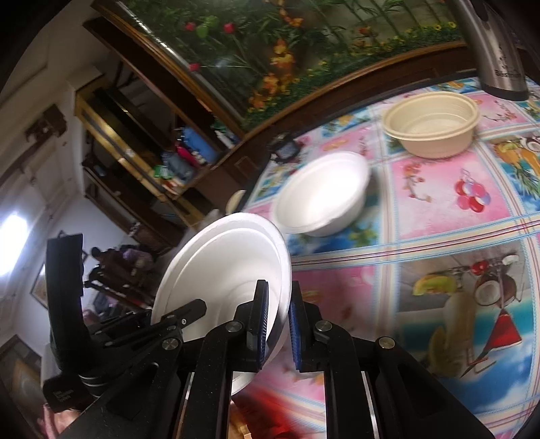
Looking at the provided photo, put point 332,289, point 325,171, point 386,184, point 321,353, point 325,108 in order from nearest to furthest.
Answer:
point 321,353
point 332,289
point 386,184
point 325,171
point 325,108

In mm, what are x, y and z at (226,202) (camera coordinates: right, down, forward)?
(-395, -241, 1656)

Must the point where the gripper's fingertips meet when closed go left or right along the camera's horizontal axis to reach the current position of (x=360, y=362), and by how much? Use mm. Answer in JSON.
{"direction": "right", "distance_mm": 31}

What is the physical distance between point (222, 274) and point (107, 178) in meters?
3.939

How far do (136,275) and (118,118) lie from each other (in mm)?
2256

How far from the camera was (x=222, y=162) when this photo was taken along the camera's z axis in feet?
4.458

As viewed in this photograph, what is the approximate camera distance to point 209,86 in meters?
1.093

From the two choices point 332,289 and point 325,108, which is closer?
point 332,289

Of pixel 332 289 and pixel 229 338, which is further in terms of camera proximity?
pixel 332 289

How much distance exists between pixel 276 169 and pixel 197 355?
0.454 meters

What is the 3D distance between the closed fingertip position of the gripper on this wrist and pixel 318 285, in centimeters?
8.3

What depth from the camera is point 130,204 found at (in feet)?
9.839

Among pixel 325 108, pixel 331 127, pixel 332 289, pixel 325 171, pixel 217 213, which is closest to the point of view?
pixel 332 289

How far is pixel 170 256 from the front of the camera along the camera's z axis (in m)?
3.493

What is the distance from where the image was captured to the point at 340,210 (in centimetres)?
17.9

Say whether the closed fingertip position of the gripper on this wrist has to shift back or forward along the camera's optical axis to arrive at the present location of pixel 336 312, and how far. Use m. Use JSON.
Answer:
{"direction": "forward", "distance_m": 0.038}

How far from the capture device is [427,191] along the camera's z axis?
0.172 meters

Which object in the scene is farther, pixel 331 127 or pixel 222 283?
pixel 331 127

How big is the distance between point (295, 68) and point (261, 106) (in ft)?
1.126

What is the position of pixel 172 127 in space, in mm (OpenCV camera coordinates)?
(-982, -1002, 1634)

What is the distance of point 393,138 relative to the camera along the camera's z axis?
10.23 inches

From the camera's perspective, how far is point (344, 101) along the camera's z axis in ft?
2.959

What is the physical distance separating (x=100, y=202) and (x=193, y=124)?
3.744 meters

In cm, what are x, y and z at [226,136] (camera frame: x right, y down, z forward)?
(-35.0, -68.3, 134.4)

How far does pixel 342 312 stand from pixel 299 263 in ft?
0.282

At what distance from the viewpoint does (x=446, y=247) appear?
0.129 meters

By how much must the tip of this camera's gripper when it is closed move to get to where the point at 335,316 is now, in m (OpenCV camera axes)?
(0.051, 0.037, 0.036)
